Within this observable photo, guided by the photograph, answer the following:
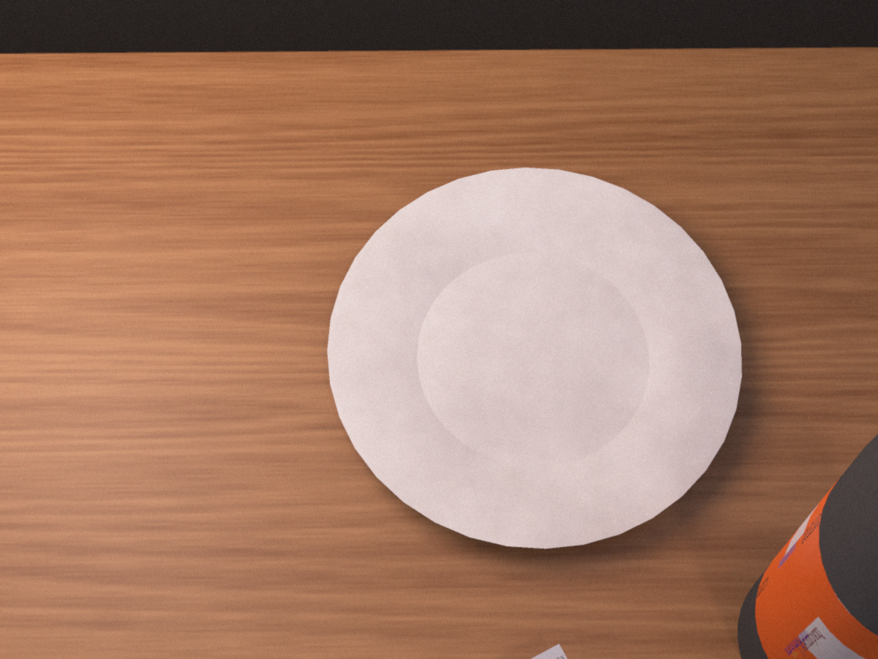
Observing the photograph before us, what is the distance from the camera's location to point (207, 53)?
0.78m

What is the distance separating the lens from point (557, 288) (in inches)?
28.23

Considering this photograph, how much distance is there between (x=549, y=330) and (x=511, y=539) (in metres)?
0.11

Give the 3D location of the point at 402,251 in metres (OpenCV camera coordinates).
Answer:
(-0.018, -0.039, 0.716)

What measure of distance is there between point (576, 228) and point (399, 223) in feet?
0.29

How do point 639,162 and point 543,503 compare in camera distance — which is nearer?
point 543,503

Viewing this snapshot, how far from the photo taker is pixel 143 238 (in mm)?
732

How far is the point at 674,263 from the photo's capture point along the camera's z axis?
0.71 m

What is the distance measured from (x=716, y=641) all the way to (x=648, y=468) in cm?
8.3

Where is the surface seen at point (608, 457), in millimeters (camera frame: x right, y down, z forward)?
(79, 60, 678)

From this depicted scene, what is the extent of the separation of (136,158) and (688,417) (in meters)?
0.31

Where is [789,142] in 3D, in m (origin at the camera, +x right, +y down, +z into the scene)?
(0.184, -0.098, 0.757)

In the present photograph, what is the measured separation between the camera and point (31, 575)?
2.166 feet

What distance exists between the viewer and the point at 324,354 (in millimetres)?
706

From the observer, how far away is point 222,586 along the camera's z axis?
659 millimetres

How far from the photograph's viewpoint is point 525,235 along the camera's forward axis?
2.381 feet

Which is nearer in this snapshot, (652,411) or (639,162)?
(652,411)

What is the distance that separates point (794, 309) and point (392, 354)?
0.20 metres

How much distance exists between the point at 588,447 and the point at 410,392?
3.47 inches

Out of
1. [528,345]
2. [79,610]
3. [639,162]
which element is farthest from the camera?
[639,162]

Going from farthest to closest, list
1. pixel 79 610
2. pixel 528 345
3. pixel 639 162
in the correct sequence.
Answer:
1. pixel 639 162
2. pixel 528 345
3. pixel 79 610

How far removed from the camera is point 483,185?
28.70 inches
